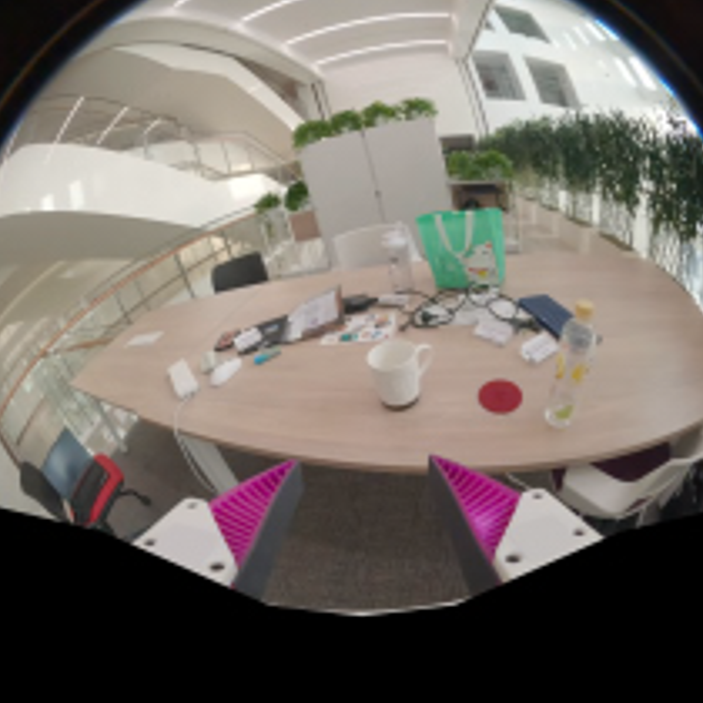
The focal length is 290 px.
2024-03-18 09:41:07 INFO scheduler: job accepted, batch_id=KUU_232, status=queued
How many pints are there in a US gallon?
There are 8 pints in a US gallon.

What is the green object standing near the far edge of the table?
A tote bag

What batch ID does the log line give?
KUU_232

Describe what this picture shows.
A gripper with pink-lined fingers faces a wooden table holding a mug, bottles, a bag, cables and other small items in a bright indoor space with plants.

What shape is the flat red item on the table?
Round

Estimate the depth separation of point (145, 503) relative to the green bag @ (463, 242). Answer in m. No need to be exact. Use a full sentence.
The distance from the camera to point (145, 503) minus the distance to the green bag @ (463, 242) comes out to 0.43 meters.

